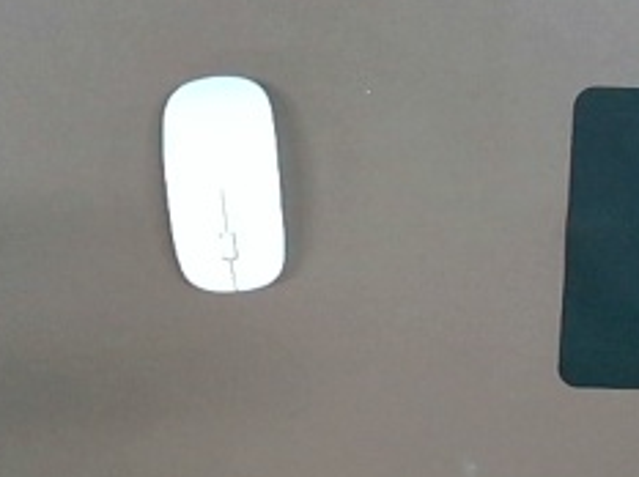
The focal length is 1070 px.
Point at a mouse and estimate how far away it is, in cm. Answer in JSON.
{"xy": [220, 124], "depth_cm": 55.0}
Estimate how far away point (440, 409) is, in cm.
57.7
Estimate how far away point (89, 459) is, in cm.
57.9
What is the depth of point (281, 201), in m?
0.556
